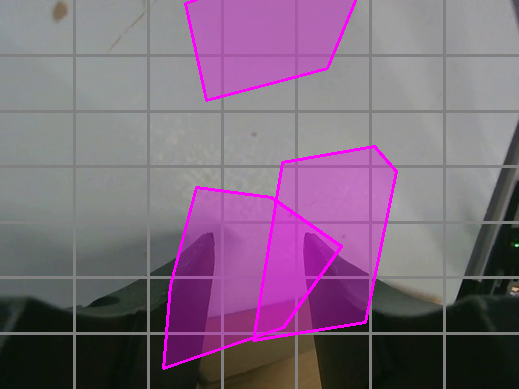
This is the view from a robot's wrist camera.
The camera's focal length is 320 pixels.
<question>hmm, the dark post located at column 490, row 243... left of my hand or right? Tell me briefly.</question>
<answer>From what I can see, right.</answer>
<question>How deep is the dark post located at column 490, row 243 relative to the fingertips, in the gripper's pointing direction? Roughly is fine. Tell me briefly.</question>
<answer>0.12 metres along the approach axis.</answer>
